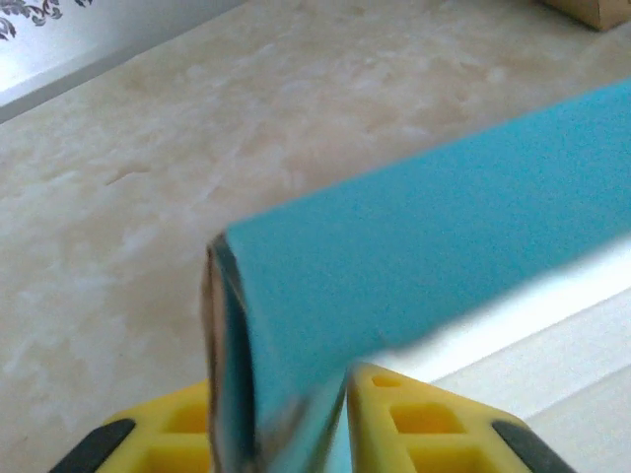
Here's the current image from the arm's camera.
Looking at the surface at (193, 387) and the surface at (510, 98), what sits nearer the lens is the surface at (193, 387).
Between the surface at (178, 272) and the surface at (351, 55), the greater distance from the camera belongs to the surface at (351, 55).
The estimated depth of the surface at (403, 390) from the camera is 7.5 cm.
The segment joining the surface at (178, 272) and the surface at (403, 390) has a length of 15.8 cm.
The surface at (150, 154) has a depth from the camera of 25.4 cm.
The distance from the camera to the surface at (242, 127) is 25.9 cm.
